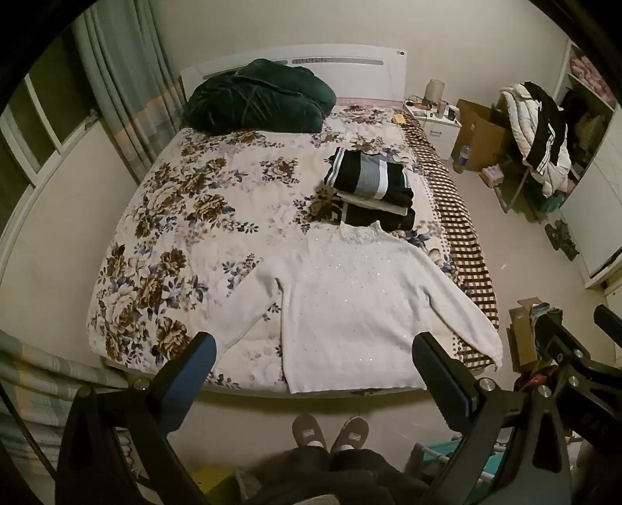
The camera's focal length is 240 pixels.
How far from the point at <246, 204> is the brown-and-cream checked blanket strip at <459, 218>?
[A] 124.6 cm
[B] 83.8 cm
B

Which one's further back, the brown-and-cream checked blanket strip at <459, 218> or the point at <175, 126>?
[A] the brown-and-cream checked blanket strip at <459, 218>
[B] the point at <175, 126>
B

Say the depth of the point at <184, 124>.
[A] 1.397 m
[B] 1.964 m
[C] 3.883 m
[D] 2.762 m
A

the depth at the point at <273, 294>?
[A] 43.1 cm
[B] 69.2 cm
B

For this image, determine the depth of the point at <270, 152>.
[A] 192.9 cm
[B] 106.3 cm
B

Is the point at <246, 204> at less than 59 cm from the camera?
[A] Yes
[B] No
B

